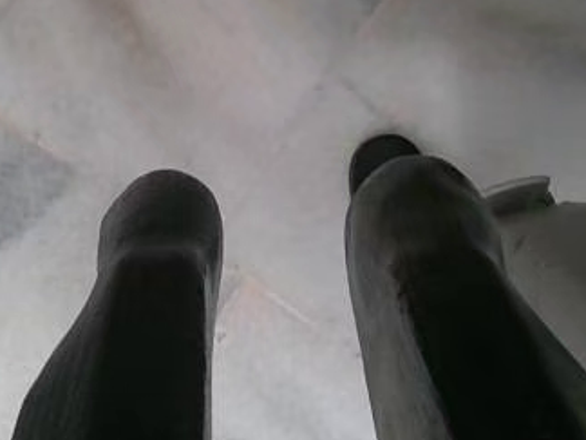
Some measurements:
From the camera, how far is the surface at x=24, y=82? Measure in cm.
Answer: It's roughly 57.6 centimeters from the lens.
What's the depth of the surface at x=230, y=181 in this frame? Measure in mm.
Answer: Its depth is about 583 millimeters.
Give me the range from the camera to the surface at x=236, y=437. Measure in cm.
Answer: Close to 62.2 centimeters.
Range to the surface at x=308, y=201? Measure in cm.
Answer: Approximately 58.3 centimeters.
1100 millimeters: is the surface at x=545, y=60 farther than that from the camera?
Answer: no
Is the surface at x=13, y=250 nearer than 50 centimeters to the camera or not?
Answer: no
